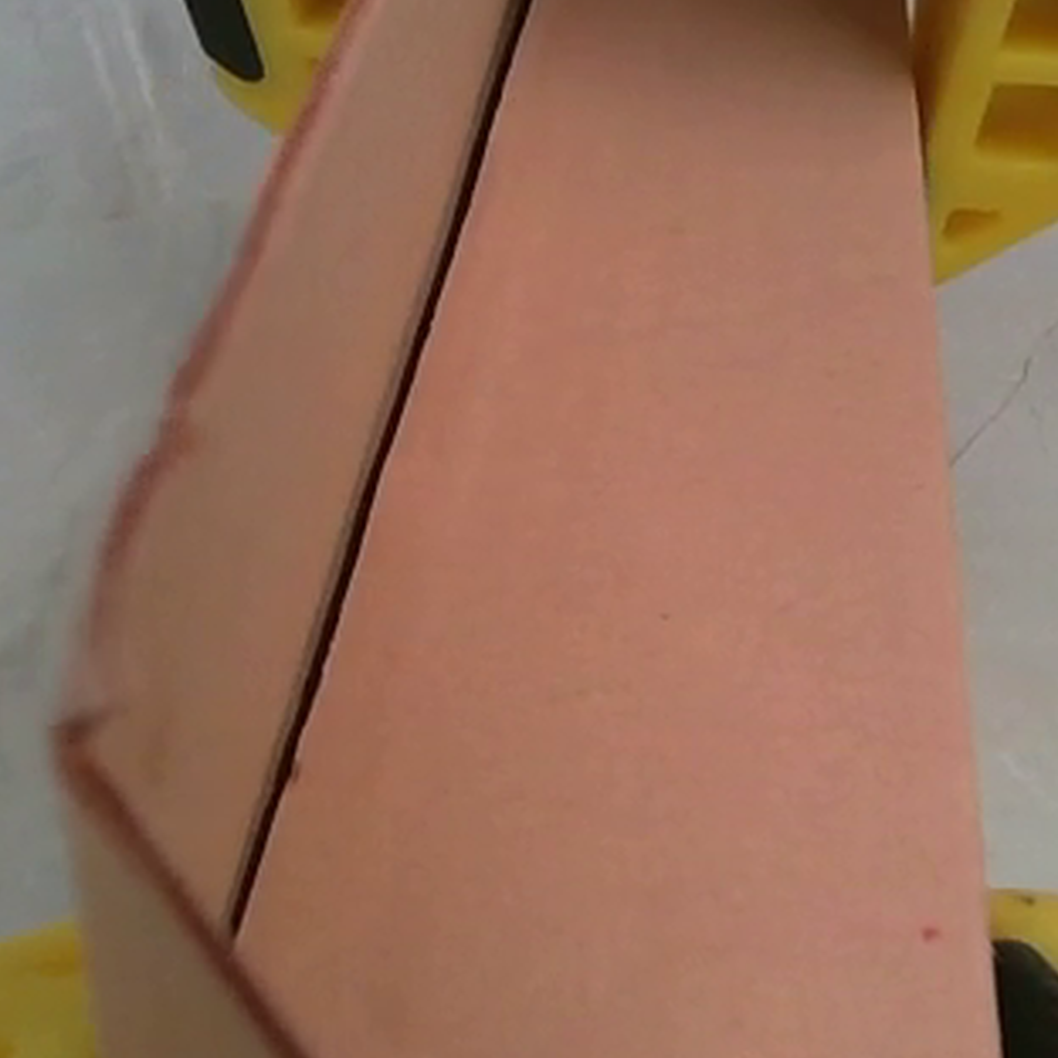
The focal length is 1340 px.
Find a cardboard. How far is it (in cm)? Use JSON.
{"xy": [622, 913], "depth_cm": 6.9}
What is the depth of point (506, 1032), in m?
0.07
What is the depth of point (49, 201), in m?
0.30
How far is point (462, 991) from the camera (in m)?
0.07
